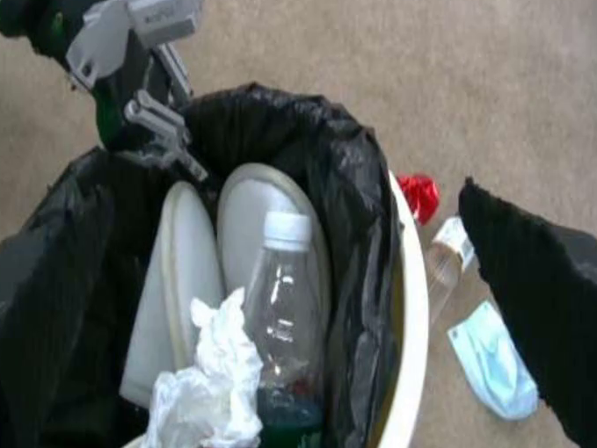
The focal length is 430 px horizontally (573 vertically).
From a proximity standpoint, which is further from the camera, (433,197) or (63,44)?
(433,197)

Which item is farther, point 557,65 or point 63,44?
point 557,65

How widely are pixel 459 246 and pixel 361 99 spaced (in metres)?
0.221

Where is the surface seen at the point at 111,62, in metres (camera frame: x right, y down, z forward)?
(-0.115, -0.074, 0.249)

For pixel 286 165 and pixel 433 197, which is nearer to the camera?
pixel 286 165

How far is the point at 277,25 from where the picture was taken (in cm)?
66.4

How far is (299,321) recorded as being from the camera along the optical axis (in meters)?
0.257

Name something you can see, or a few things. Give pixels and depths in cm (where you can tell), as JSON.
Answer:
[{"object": "clear bottle", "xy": [285, 300]}, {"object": "bin", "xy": [408, 364]}, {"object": "white tissue", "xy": [207, 393], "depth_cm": 24.0}]

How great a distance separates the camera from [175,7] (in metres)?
0.244

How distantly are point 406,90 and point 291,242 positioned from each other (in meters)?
0.515

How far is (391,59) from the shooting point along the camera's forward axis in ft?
2.376

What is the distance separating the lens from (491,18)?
0.843 metres

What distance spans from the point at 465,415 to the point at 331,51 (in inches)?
17.24

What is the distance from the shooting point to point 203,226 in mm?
318

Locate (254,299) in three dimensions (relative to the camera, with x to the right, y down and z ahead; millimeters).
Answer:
(-28, 34, 264)

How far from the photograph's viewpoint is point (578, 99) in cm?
85.4

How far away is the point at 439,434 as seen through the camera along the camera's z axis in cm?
56.3

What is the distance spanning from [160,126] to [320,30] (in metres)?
0.468
